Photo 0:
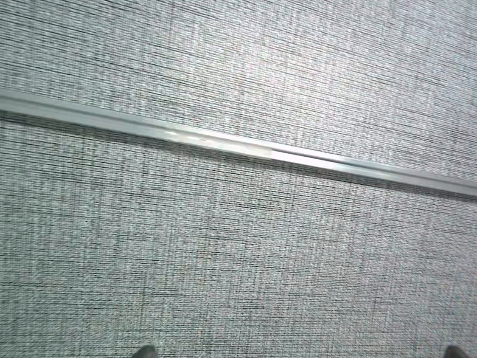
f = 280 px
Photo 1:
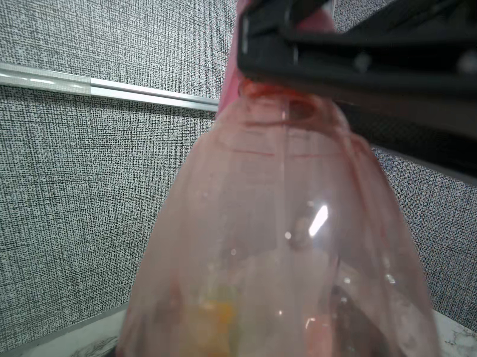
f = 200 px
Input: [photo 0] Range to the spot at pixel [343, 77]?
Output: 53.7 centimeters
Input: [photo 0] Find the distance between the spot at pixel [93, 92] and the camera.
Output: 51.5 centimeters
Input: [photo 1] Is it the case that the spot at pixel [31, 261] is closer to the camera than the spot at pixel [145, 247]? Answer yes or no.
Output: yes
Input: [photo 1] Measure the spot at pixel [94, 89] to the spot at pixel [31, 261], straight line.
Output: 33.4 centimeters
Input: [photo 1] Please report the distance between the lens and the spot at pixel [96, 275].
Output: 47.1 centimeters
